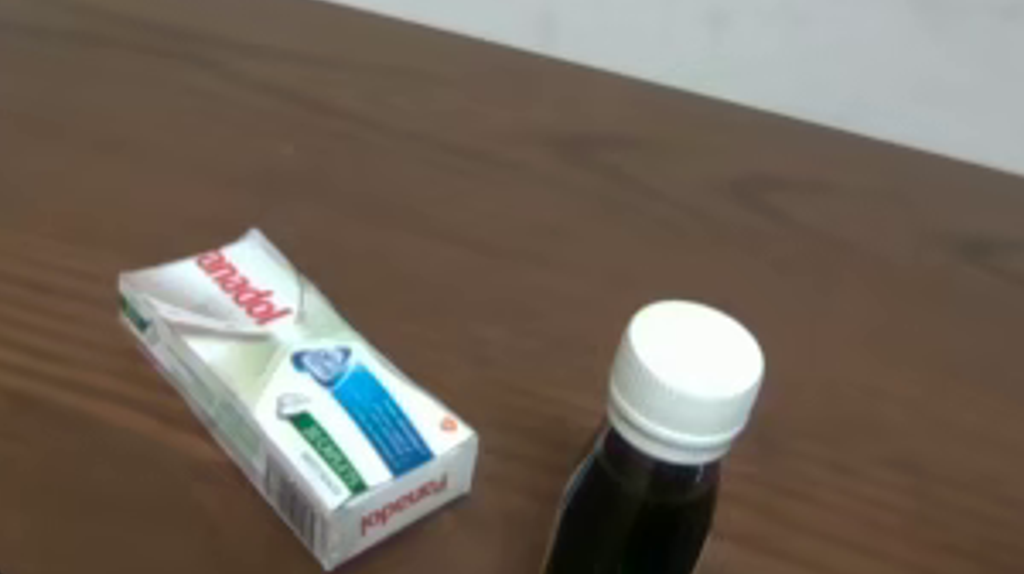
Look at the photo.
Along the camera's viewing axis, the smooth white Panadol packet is 0.29m out.
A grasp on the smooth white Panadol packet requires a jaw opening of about 0.05m.
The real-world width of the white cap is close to 0.03m.
